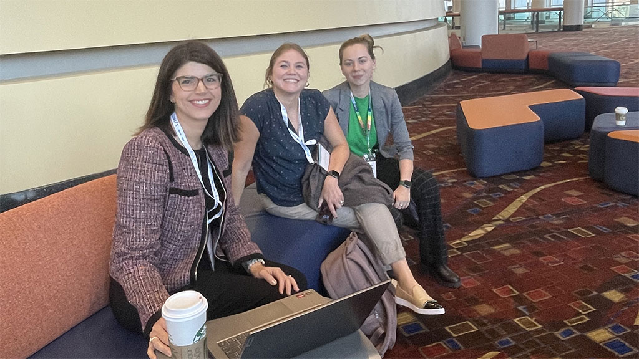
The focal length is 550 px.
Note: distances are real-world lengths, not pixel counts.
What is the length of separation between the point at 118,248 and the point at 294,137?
1.12 m

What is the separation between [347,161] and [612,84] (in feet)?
21.3

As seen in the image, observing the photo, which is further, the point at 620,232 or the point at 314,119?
the point at 620,232

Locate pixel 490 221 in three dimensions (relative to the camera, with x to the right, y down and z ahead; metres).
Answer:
(1.13, 0.28, 3.66)

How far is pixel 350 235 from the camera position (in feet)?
8.11

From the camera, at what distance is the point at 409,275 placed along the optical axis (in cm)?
248

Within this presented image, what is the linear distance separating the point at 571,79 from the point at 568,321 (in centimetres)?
663

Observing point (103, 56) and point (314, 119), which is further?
point (103, 56)

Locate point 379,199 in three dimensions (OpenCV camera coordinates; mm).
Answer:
(276, 91, 2555)

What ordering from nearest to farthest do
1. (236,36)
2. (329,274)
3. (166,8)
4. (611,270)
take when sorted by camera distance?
(329,274) → (611,270) → (166,8) → (236,36)

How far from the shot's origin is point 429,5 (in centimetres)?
945

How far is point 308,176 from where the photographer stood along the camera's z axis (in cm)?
263

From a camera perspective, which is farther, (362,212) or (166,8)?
(166,8)

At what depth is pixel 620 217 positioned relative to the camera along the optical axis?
3.57 metres

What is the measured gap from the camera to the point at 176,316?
117 centimetres

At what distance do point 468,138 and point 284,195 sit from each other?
93.4 inches

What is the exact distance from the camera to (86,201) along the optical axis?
6.62 feet

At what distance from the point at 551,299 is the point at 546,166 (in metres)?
2.35

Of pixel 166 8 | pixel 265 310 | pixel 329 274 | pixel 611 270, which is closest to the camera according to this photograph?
pixel 265 310

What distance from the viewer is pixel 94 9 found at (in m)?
3.07

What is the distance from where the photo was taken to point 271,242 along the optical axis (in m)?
2.44

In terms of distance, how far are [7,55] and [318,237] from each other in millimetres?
1812

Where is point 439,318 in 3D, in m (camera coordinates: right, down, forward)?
(0.55, 0.64, 2.56)
